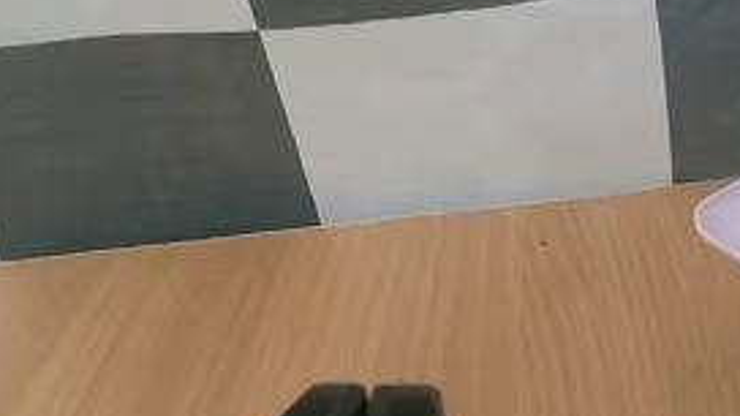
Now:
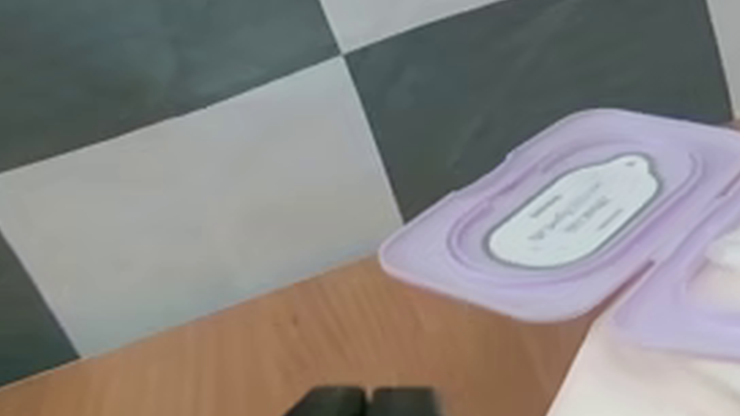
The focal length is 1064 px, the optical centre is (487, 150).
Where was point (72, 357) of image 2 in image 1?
[314, 221]
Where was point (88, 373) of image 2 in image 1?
[329, 242]
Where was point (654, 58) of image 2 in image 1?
out of view
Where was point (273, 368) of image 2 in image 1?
[516, 286]
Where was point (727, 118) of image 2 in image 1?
out of view
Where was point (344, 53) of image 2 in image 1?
out of view
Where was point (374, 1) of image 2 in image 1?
out of view
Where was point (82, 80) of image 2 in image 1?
out of view
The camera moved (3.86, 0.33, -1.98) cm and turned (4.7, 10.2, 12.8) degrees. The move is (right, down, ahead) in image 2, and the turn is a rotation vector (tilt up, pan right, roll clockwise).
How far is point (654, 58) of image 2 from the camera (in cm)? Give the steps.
Same point in image 1: out of view, so can't triangulate
Estimated depth ≈ 46.5 cm
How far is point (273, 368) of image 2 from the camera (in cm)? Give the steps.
Same point in image 1: (516, 286)
Lens distortion: small
Corrected for the turn = (516, 286) rotated by (-4.7, -10.2, -12.8) degrees = (366, 388)
Shift in x = 366 - 273 = 93 px
Pixels from centre = 366 - 487 = -121 px
Depth = (focal length × move right - pixels from centre × move ahead) / shift = (1064 × 3.86 - (-121) × (-1.98)) / 93 = (4107.04 - 239.58) / 93 = 3867.46 / 93 = 41.6 cm
